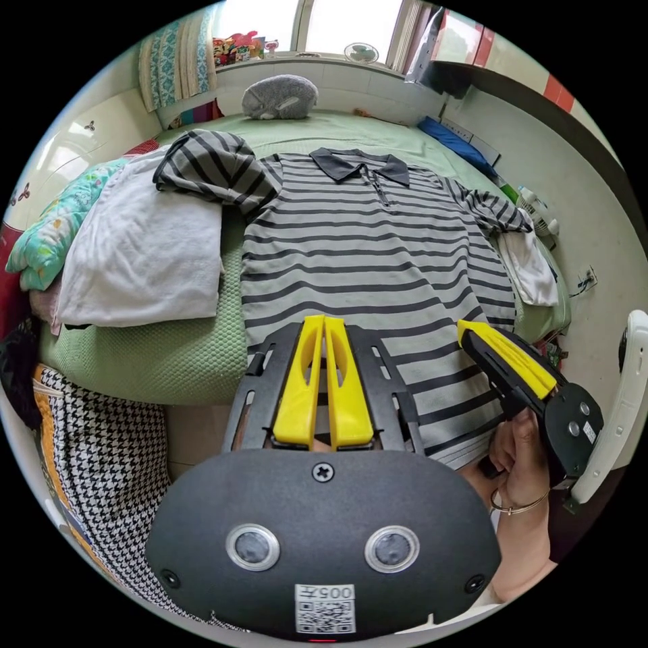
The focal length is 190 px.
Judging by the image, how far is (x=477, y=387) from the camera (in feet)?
0.599

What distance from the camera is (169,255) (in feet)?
0.583

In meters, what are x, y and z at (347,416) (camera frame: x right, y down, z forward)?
(0.008, 0.034, 0.068)

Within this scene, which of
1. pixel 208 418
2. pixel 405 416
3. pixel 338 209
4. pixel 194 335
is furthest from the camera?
pixel 208 418

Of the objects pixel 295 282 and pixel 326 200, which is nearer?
pixel 295 282

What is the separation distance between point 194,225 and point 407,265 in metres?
0.309

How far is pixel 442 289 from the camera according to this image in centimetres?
25.7

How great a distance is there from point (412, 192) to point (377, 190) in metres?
0.095

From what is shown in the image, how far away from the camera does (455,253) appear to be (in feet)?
0.927

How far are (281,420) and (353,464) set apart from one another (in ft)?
0.104

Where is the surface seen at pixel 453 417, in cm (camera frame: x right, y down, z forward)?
(14.6, 10.3, 17.3)

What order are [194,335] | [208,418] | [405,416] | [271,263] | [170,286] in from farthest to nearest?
[208,418], [271,263], [194,335], [170,286], [405,416]

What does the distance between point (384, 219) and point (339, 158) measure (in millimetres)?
240

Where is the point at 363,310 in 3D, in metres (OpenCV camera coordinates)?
(0.047, -0.022, 0.237)

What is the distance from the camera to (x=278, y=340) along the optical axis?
0.101 meters

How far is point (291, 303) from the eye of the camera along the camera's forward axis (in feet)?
0.745

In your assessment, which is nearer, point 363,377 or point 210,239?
point 363,377

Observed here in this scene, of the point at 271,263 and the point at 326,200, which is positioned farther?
the point at 326,200

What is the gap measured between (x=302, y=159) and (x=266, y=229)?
0.897 ft

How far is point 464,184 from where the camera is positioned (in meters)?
0.437

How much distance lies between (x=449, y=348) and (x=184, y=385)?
35.7 centimetres

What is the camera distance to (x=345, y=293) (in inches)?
9.67

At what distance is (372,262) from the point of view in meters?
0.265
